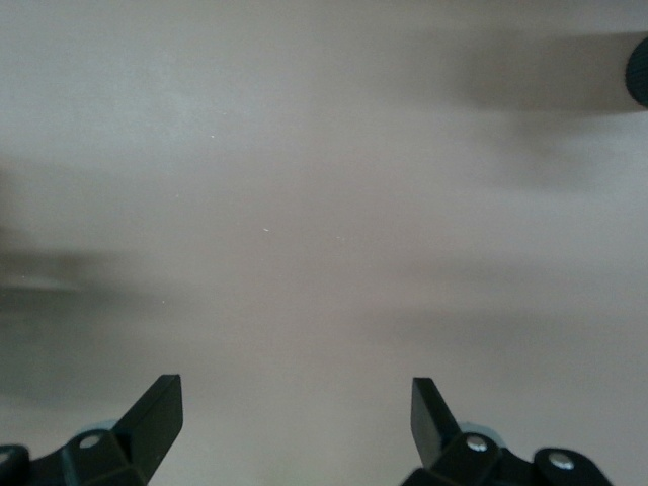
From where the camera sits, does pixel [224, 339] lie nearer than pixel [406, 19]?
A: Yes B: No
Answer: B
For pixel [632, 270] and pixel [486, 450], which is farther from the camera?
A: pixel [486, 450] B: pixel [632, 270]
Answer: B
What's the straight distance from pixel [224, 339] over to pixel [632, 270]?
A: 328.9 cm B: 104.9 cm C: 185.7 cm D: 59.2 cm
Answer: D
